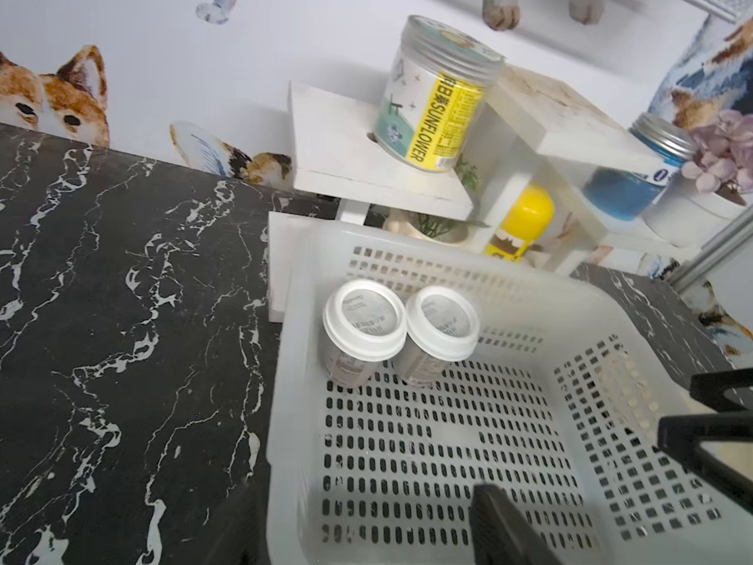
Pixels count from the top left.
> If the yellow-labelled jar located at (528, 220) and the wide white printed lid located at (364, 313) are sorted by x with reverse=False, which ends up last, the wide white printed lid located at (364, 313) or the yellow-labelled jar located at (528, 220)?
the yellow-labelled jar
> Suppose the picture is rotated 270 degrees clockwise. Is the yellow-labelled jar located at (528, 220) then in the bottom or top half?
top
